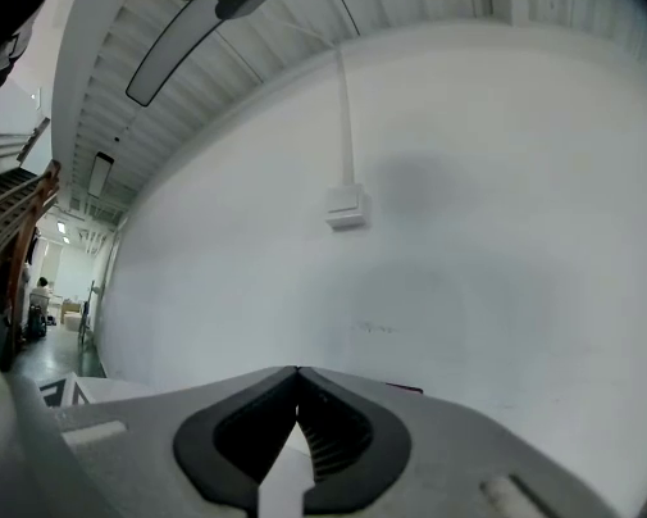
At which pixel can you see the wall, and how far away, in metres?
(472, 203), 0.347 metres

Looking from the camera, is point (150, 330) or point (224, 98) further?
point (224, 98)

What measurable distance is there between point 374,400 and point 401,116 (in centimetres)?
65.6

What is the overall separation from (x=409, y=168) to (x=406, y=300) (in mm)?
303

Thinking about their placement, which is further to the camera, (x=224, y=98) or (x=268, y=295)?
(x=224, y=98)

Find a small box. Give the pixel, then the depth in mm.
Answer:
(345, 208), 416 mm

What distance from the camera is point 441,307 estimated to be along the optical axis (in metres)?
0.321

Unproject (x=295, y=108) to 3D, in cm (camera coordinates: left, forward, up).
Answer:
(10.6, 72.3, 65.3)

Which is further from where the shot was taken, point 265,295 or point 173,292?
point 173,292

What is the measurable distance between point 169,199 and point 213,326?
1131 mm

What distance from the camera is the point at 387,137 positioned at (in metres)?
0.477

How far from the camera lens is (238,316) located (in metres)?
0.510

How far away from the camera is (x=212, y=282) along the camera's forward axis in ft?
1.990

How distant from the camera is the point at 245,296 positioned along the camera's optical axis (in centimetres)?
52.0

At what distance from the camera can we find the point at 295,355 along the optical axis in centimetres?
40.6

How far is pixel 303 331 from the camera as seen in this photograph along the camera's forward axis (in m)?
0.417

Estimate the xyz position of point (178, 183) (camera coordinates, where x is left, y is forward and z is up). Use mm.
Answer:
(1005, 1112, 551)

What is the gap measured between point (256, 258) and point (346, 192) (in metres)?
0.309

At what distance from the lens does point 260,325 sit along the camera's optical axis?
1.540 feet
